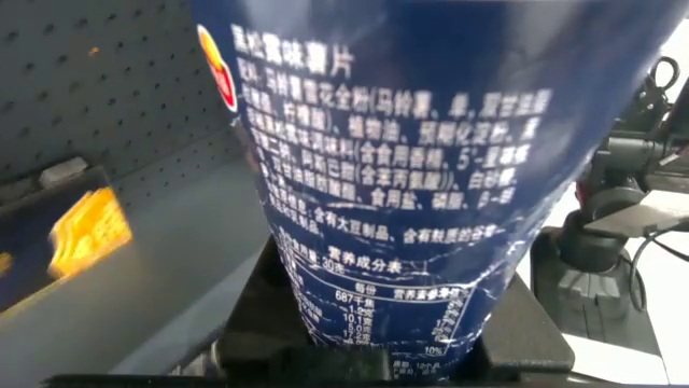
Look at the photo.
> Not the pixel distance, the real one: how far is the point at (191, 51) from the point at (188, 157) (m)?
About 0.128 metres apart.
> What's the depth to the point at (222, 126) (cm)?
Somewhere near 47.4 centimetres.
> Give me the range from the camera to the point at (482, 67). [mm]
It's roughly 32 millimetres from the lens.
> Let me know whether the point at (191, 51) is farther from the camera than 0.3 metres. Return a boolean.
True
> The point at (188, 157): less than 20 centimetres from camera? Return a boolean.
False
